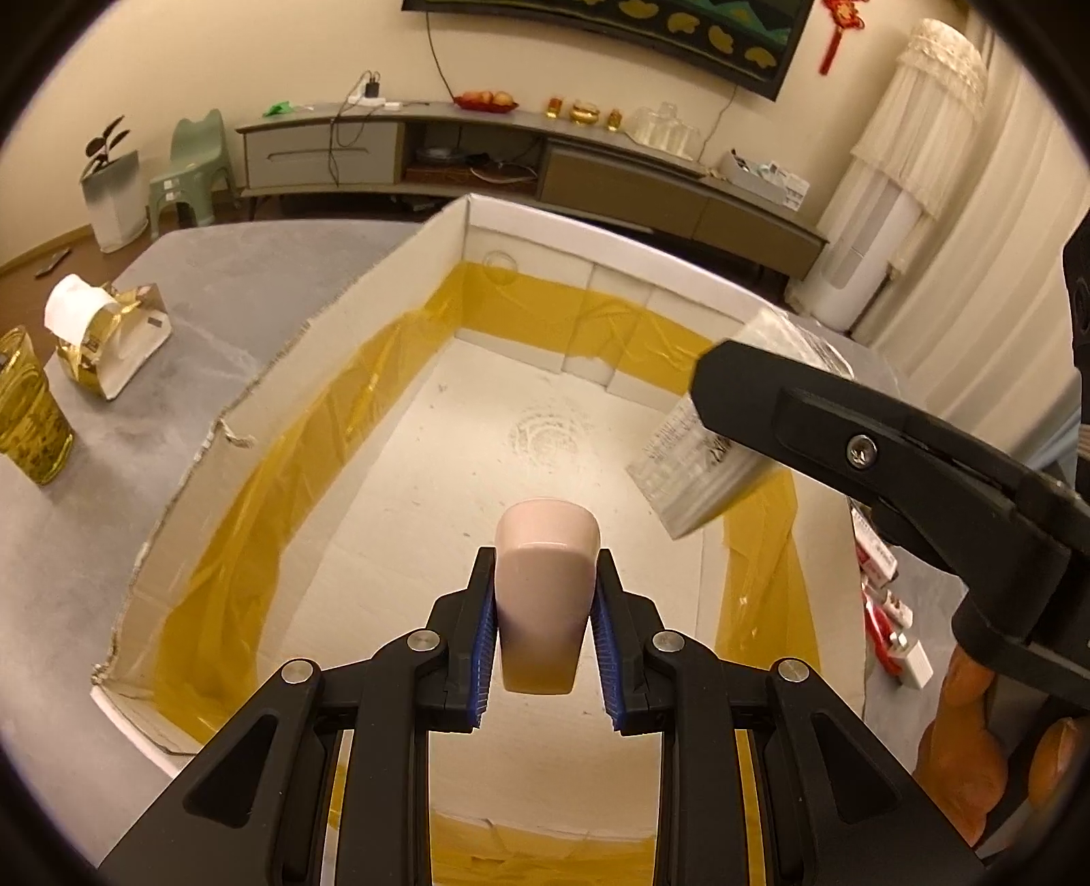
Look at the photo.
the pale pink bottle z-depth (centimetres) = 9.5
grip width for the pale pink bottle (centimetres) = 2.4
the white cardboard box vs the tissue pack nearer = tissue pack
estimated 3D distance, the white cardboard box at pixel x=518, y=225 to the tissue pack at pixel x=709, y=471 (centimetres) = 21.1
